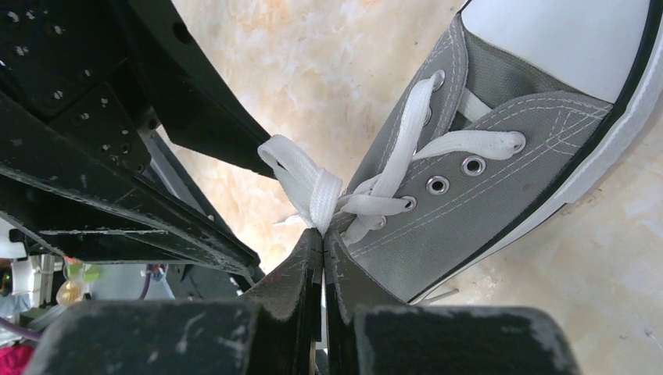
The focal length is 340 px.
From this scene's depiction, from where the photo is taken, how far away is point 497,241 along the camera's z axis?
151mm

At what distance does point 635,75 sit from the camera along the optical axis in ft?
0.373

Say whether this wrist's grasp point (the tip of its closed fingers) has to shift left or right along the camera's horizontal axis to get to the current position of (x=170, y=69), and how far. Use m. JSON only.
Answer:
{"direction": "left", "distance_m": 0.061}

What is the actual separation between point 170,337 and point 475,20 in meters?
0.153

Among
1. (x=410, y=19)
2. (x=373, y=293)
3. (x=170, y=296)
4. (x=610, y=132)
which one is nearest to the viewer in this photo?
(x=373, y=293)

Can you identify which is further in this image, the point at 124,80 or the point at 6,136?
the point at 124,80

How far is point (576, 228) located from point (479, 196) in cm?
5.1

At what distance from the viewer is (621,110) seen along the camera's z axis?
0.386ft

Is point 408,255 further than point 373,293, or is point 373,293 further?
point 408,255

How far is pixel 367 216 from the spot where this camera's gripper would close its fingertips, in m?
0.022

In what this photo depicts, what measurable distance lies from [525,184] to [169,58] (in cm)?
15.0

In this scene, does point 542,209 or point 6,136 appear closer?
point 6,136

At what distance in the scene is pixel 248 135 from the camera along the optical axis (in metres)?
0.147

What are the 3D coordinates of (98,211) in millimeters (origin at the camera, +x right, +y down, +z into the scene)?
(-89, 8, 128)

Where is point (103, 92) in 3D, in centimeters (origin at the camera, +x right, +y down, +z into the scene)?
(-9.4, -4.0, 13.8)

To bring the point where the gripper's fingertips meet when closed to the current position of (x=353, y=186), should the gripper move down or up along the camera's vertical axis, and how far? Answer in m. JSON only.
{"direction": "up", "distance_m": 0.022}

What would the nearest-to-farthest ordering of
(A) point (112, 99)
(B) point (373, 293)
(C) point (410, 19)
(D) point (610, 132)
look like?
(B) point (373, 293)
(D) point (610, 132)
(A) point (112, 99)
(C) point (410, 19)

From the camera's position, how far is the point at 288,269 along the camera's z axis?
0.096 m

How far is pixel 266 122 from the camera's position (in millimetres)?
308

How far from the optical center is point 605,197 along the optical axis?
144 mm

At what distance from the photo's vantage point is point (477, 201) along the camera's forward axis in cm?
14.3

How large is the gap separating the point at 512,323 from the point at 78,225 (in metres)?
0.152

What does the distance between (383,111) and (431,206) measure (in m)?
0.092

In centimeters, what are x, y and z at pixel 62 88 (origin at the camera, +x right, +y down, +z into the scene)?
(-9.9, -3.7, 12.3)

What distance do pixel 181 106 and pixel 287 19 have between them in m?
0.177

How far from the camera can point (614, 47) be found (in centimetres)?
11.3

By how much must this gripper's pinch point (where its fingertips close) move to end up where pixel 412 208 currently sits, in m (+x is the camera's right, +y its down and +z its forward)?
(0.041, -0.012, 0.005)
